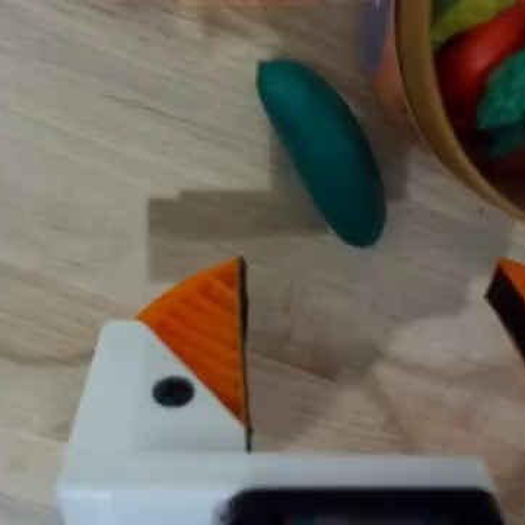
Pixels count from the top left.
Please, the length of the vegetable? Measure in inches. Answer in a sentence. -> Taking its longest dimension, the vegetable measures about 3.5 in.
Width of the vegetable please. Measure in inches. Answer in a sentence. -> The physical width of the vegetable comes out to 1.3 in.
